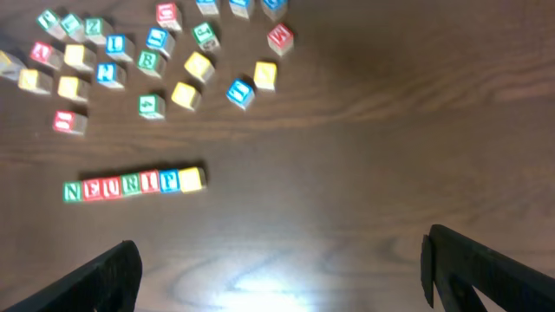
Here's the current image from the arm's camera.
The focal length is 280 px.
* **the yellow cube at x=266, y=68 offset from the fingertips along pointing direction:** 37 cm
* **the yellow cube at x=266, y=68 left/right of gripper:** left
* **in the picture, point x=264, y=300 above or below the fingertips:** below
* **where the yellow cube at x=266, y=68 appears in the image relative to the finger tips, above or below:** above
